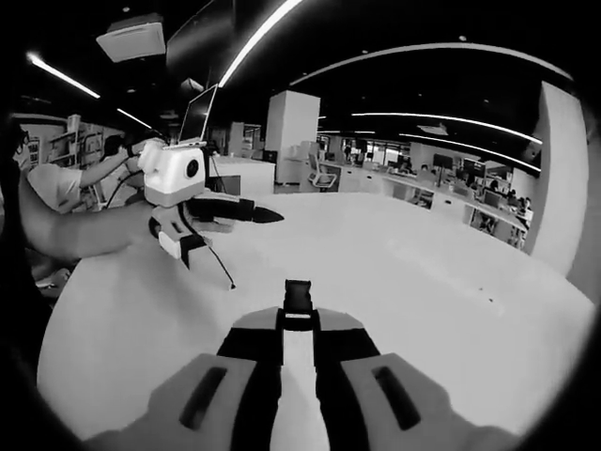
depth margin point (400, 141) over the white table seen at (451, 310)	15.0 ft
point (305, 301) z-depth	0.4 ft
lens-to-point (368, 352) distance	0.2 ft
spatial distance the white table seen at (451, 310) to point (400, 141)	19.2 ft
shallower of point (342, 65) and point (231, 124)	point (342, 65)
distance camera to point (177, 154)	0.6 ft
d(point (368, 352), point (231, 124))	20.4 ft
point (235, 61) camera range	7.9 ft
